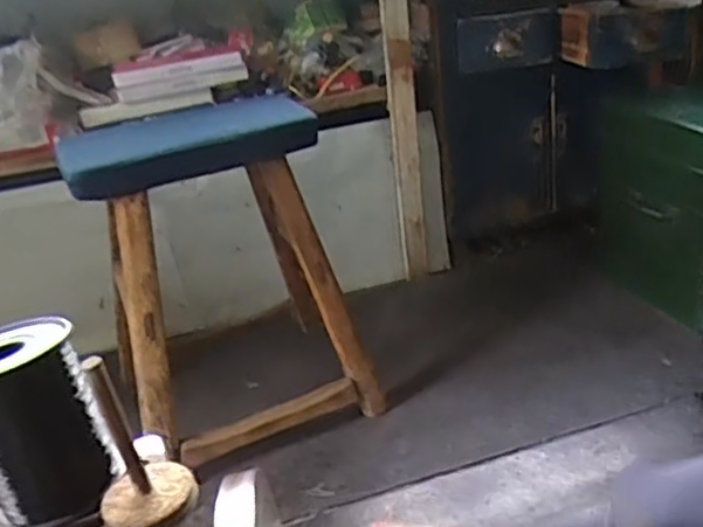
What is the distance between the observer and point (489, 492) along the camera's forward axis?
98.3 cm

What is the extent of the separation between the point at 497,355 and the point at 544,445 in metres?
0.18

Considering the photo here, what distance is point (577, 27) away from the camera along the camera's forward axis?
0.85 metres

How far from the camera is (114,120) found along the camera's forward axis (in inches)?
46.74

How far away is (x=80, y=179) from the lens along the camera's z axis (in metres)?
0.91

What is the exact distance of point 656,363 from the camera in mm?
1098

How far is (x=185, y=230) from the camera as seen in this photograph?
129.2 cm

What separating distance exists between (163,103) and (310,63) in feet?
0.81

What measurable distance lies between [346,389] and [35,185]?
0.59 metres

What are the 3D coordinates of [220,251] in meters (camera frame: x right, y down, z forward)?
(-0.235, -0.021, 1.340)

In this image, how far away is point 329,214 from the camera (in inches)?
53.26

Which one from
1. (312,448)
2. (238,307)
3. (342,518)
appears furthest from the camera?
(238,307)

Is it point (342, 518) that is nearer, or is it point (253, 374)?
point (342, 518)

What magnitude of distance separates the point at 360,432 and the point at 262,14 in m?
0.68

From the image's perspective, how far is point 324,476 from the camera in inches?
41.18

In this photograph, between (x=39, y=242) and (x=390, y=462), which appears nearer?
(x=390, y=462)

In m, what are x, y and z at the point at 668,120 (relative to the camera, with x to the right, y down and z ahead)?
(0.422, -0.190, 0.940)

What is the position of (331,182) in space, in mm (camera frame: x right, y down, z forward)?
(-34, -143, 1299)

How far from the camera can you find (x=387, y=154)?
4.110ft

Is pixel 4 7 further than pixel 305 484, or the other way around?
pixel 4 7

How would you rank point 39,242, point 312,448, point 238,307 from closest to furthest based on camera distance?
point 312,448
point 39,242
point 238,307

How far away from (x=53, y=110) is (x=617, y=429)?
969 millimetres

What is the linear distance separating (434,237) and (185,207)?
0.47m
